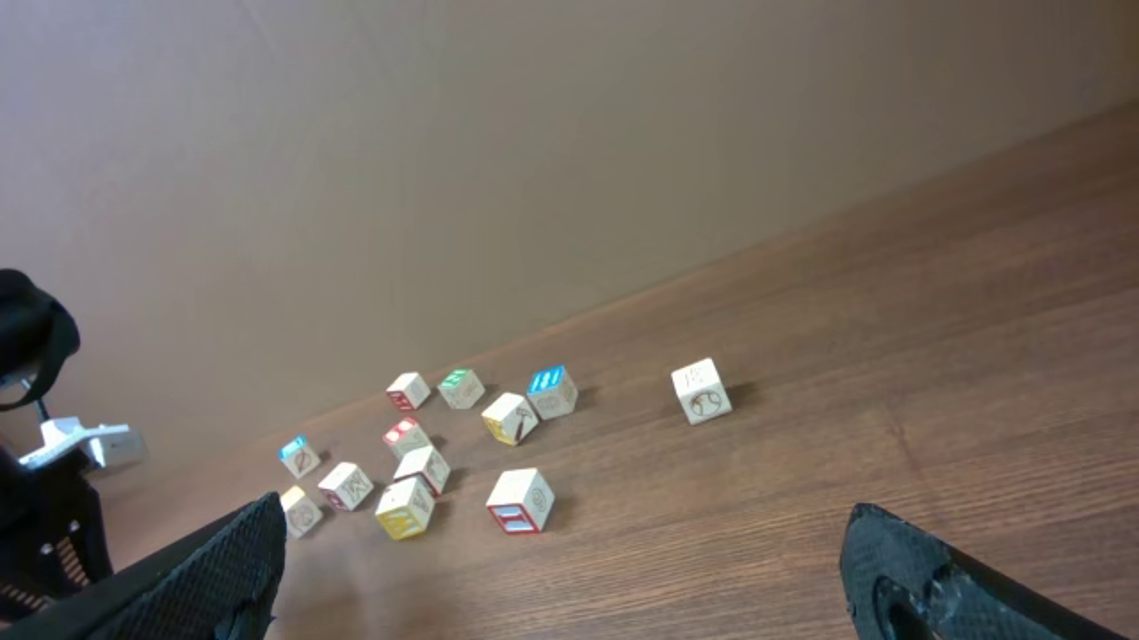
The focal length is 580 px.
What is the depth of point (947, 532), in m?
0.255
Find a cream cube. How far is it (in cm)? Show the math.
Location: (520, 504)
Endpoints: (501, 474), (542, 528)
Size in pixels = √((542 - 501)² + (528 - 474)²) = 68 px
Physical size ≈ 4.5 cm
Distance = focal length · physical size / size in pixels = 580 · 4.5 / 68 = 38.4 cm
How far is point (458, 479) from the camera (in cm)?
47.7
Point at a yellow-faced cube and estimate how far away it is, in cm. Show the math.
Location: (404, 507)
Endpoints: (377, 520), (430, 499)
Size in pixels = √((430 - 377)² + (520 - 499)²) = 57 px
Physical size ≈ 4.1 cm
Distance = focal length · physical size / size in pixels = 580 · 4.1 / 57 = 41.7 cm
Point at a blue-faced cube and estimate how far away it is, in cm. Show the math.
Location: (552, 392)
Endpoints: (542, 372), (563, 415)
Size in pixels = √((563 - 542)² + (415 - 372)²) = 48 px
Physical size ≈ 4.0 cm
Distance = focal length · physical size / size in pixels = 580 · 4.0 / 48 = 48.3 cm
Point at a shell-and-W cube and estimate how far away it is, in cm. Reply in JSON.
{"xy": [460, 388], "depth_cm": 56.9}
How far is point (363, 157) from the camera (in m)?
0.601
